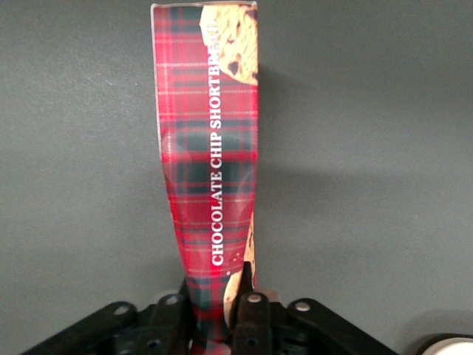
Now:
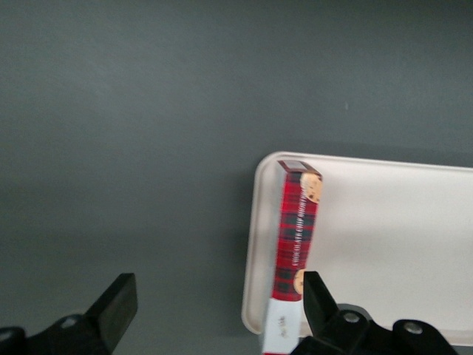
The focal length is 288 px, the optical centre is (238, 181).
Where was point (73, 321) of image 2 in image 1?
on the gripper
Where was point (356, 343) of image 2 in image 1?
on the gripper
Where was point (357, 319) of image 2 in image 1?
on the gripper
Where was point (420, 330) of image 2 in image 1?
on the gripper
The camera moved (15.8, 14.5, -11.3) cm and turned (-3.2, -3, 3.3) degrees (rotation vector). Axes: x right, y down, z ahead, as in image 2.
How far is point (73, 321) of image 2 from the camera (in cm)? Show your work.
Match in image 1: it moves with the camera, so can't triangulate
Depth ≈ 10.4 cm
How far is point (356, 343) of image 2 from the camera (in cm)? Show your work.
Match in image 1: it moves with the camera, so can't triangulate
Depth ≈ 9.0 cm
